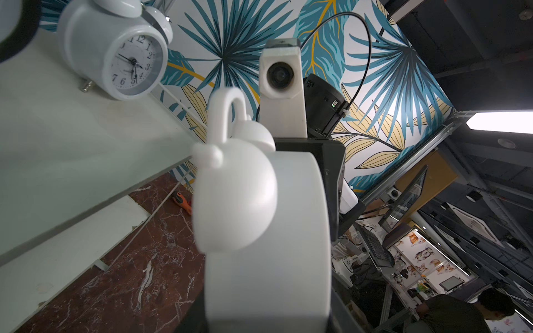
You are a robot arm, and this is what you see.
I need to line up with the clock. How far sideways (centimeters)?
Maybe 13.2 centimeters left.

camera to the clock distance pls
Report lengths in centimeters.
Somewhere near 16.3 centimeters.

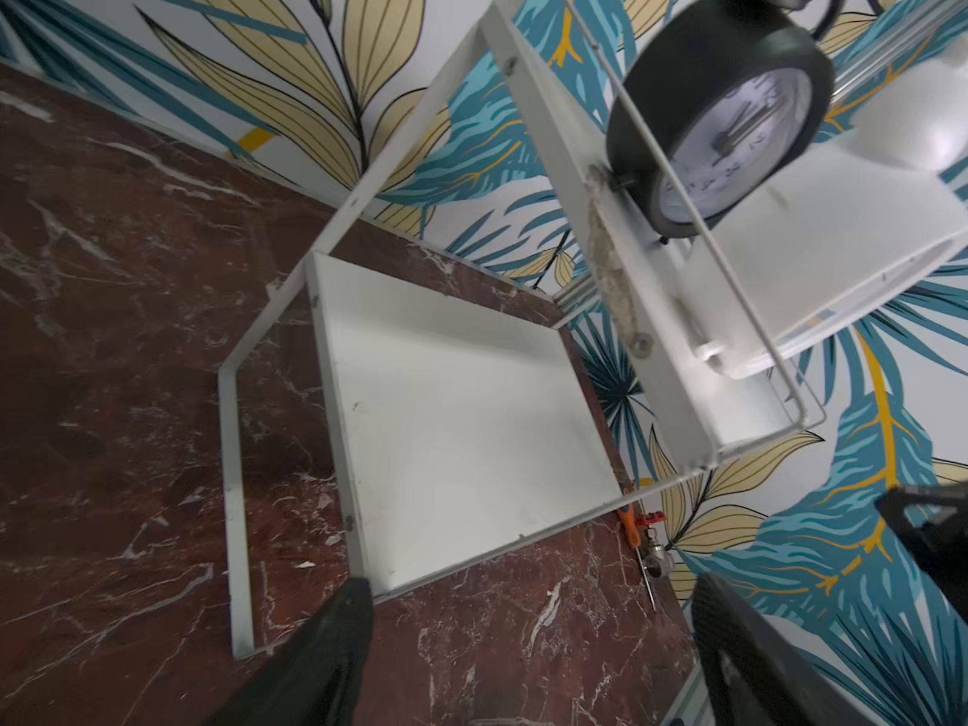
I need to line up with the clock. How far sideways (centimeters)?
Maybe 7.3 centimeters right.

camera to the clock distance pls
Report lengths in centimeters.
Somewhere near 15.1 centimeters.

